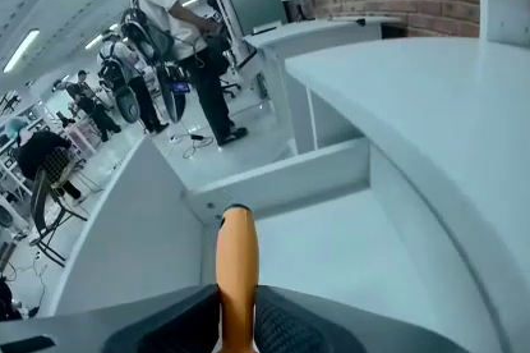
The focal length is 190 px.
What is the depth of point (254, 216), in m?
0.31
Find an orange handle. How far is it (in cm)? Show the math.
Pixel: (236, 252)
Endpoints: (217, 283), (257, 283)
Size in pixels = 257 - 217 = 40 px
Actual size ≈ 2.4 cm
Distance from the camera = focal length · actual size / size in pixels = 190 · 2.4 / 40 = 11.4 cm
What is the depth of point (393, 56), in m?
0.12
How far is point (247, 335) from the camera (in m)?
0.10
